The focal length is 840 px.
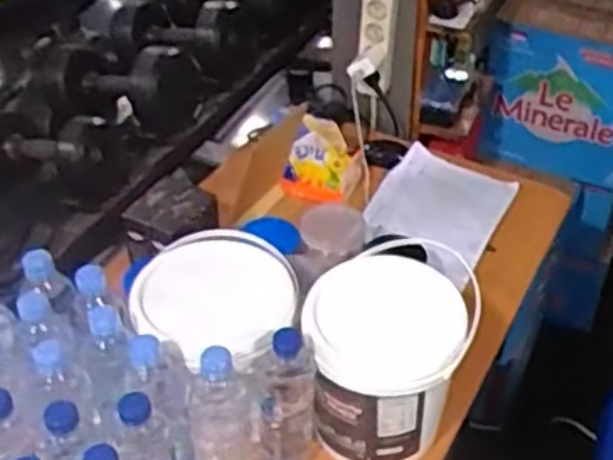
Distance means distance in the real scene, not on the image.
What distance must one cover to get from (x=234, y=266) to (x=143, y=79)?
1.882 feet

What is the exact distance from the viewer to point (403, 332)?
0.98 metres

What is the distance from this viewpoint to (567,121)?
6.672 ft

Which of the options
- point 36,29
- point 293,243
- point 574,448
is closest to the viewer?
point 293,243

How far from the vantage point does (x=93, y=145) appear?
56.05 inches

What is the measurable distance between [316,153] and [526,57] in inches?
27.26

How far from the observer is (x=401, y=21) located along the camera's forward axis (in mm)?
1601

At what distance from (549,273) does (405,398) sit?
1326 millimetres

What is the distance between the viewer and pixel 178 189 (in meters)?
1.29

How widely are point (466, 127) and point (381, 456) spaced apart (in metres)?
0.94

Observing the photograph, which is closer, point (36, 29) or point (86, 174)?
point (86, 174)

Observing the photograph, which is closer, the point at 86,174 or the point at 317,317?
the point at 317,317

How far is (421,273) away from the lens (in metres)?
1.05

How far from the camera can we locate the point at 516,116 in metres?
2.08

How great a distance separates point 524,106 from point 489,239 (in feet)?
2.35

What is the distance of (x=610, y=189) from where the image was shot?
2090mm

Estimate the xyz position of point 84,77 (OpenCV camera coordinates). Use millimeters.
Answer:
(-432, -298, 1676)

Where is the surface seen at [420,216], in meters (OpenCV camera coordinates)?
(0.206, -0.025, 1.495)

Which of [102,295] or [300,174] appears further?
[300,174]

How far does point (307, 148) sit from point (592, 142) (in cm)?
86.9

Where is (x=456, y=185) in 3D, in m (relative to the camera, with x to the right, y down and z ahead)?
(0.281, -0.083, 1.545)

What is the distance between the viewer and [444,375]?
37.40 inches

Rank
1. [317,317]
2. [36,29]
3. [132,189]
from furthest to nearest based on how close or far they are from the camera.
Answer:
[36,29]
[132,189]
[317,317]
